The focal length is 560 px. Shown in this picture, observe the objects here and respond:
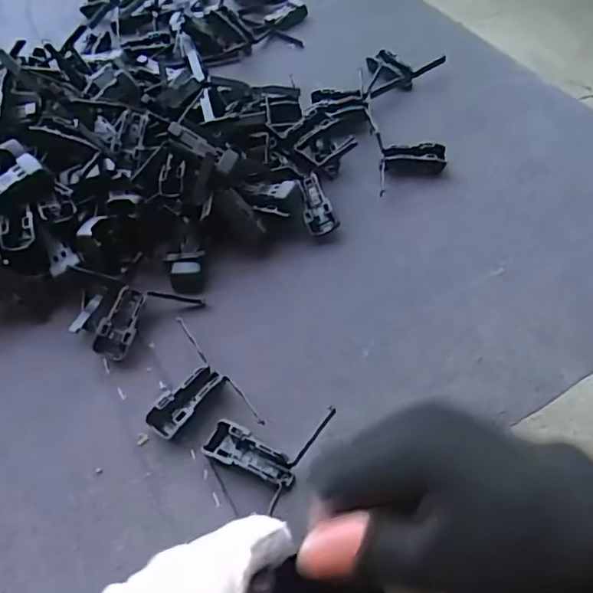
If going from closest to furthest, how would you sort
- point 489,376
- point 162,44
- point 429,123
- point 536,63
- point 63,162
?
point 489,376
point 63,162
point 429,123
point 162,44
point 536,63

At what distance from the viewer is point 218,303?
0.36 meters

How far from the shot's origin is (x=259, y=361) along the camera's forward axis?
33.7 centimetres

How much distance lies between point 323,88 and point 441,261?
0.20m

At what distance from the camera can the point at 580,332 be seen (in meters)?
0.34

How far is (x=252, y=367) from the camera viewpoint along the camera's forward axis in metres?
0.34

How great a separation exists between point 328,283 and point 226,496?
5.81 inches

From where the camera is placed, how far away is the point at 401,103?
47.8 centimetres

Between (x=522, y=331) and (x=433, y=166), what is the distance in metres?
0.15

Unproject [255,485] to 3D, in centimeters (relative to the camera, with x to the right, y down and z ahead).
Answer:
(-2.1, 9.8, 29.0)

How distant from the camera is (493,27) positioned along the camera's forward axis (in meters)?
1.42

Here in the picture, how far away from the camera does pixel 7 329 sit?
1.167 ft

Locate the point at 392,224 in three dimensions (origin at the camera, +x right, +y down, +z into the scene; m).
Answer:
(0.067, -0.050, 0.389)

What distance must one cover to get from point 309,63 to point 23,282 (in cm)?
31.4

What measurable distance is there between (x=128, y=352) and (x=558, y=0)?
1548mm

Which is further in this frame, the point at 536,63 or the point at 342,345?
the point at 536,63

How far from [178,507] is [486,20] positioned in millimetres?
1514

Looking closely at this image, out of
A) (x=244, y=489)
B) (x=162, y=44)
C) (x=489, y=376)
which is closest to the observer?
(x=244, y=489)

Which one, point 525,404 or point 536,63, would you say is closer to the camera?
point 525,404

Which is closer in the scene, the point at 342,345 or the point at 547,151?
the point at 342,345

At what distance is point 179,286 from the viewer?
364 millimetres

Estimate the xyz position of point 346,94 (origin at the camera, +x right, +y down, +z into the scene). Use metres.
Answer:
(0.041, -0.166, 0.460)

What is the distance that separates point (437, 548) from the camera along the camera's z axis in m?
0.20
